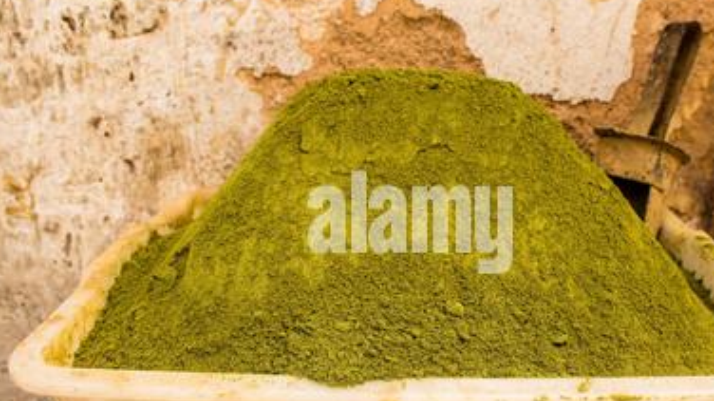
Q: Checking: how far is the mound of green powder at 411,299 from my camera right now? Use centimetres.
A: Depth: 75.5 centimetres.
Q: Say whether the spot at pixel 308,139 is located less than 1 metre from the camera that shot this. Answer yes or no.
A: yes
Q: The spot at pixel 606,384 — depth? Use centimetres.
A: Roughly 71.3 centimetres.
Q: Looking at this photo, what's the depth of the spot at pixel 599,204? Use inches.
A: 32.8 inches from the camera.
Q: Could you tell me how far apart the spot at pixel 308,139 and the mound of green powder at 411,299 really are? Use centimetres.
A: approx 17.9 centimetres
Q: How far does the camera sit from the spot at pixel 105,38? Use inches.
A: 41.0 inches.
